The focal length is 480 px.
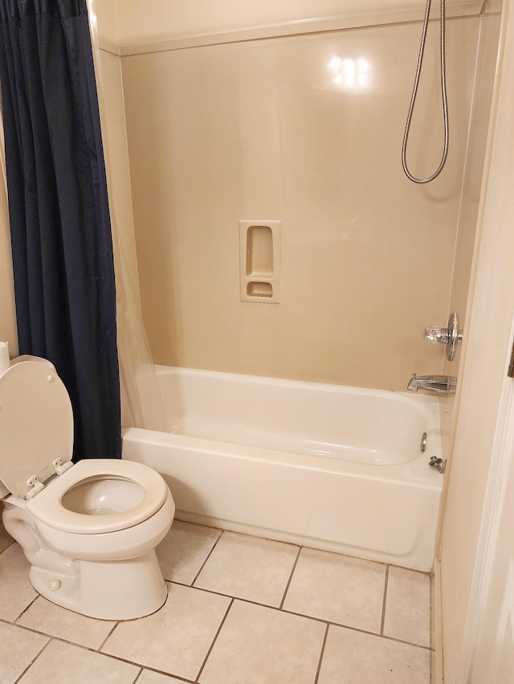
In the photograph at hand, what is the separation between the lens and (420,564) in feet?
5.76

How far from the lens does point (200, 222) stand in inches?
95.8

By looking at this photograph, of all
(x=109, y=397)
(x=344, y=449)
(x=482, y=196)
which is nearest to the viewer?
(x=482, y=196)

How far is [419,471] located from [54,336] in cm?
143

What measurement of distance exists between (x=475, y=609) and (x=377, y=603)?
844 millimetres

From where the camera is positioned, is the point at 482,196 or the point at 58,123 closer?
the point at 482,196

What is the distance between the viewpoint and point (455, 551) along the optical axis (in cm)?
126

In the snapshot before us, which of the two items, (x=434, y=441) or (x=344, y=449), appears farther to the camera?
(x=344, y=449)

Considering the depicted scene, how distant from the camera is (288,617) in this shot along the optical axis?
5.24 feet

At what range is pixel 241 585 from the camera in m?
1.73

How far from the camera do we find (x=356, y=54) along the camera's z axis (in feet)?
6.59

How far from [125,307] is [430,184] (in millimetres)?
1380

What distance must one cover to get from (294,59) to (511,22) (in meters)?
1.23

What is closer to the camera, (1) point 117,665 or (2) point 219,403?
(1) point 117,665

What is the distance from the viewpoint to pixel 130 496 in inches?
69.2

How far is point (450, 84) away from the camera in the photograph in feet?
6.31

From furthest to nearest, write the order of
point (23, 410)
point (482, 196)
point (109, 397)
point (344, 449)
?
1. point (344, 449)
2. point (109, 397)
3. point (23, 410)
4. point (482, 196)

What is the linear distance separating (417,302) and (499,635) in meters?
1.64

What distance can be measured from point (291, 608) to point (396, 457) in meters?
0.90

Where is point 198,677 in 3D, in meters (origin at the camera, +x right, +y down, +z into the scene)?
(-0.17, 0.98, 1.41)

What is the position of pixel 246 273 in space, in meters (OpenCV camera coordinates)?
(-0.05, -0.35, 2.42)

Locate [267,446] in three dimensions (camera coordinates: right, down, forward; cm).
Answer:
(5, 53, 243)

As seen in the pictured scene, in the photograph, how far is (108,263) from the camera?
5.86 ft
